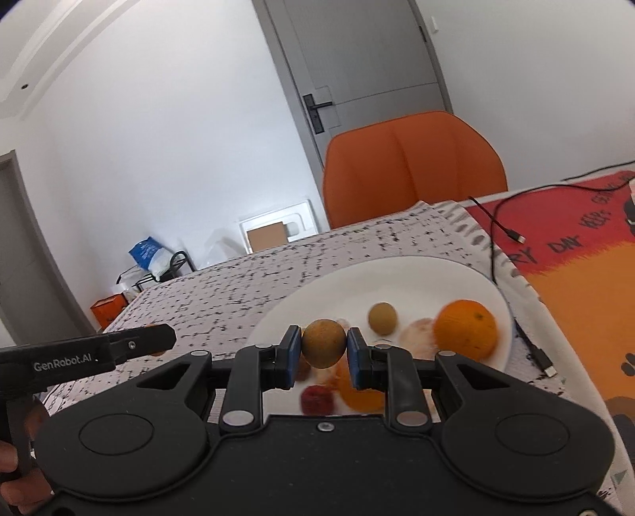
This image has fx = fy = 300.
**what depth is point (503, 337) at
(in m)**
0.16 metres

**Can you tell how far point (381, 166) is from the camera in m?**
0.71 metres

**Pick the nearer of point (72, 239) and point (273, 120).**
Point (273, 120)

**For this image, is the camera closer to point (91, 201) or not, when compared with point (515, 216)? Answer yes or no.**
No

